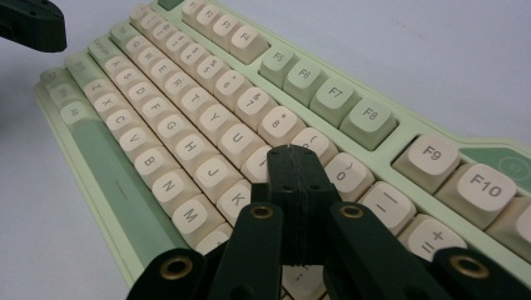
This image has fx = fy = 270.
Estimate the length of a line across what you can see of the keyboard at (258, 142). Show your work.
Real span ≈ 23.0 cm
Edges: (58, 142), (517, 143)
Span in the image = √((517 - 58)² + (143 - 142)²) = 459 px
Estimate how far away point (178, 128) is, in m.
0.140
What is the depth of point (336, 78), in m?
0.129
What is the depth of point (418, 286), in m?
0.045
